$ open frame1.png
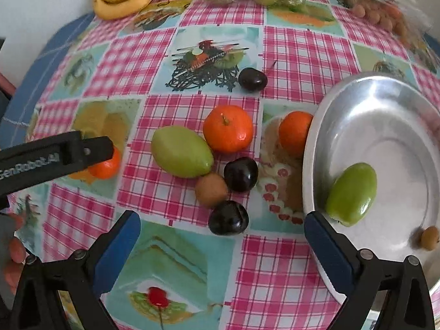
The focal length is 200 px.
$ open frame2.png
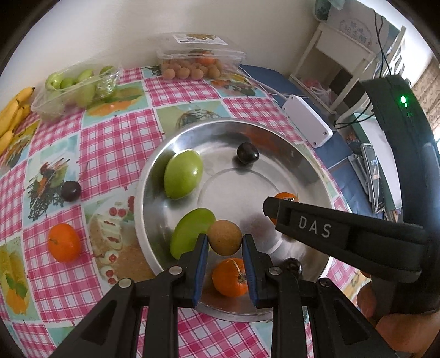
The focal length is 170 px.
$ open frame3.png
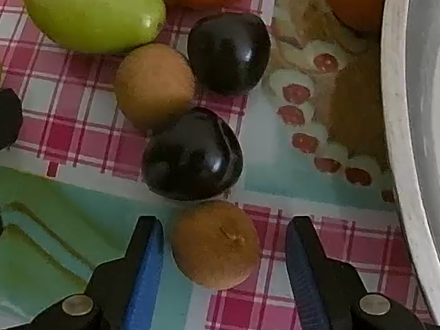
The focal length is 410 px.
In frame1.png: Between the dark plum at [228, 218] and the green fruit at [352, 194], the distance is 9.1 cm.
